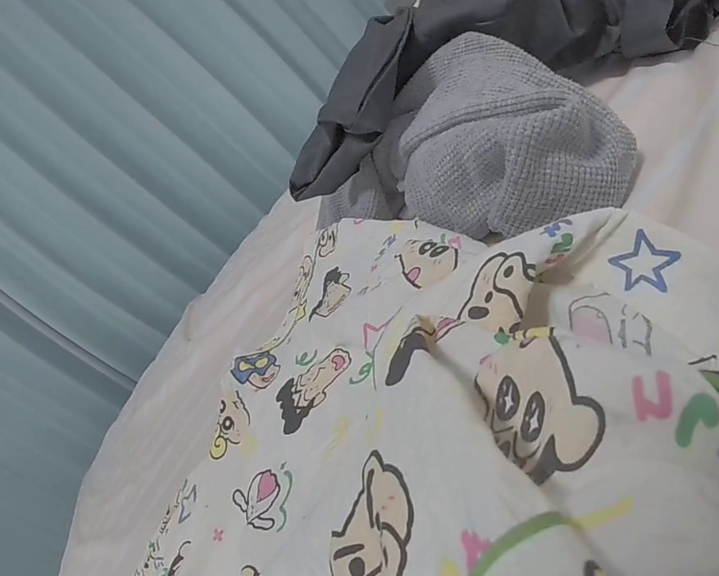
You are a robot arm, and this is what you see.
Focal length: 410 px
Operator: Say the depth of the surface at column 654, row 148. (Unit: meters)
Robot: 0.177 m
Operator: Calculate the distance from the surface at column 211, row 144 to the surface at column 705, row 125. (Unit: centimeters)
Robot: 149.4 cm
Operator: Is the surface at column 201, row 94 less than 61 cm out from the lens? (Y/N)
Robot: N
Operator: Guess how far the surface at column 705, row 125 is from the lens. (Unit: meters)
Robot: 0.158 m
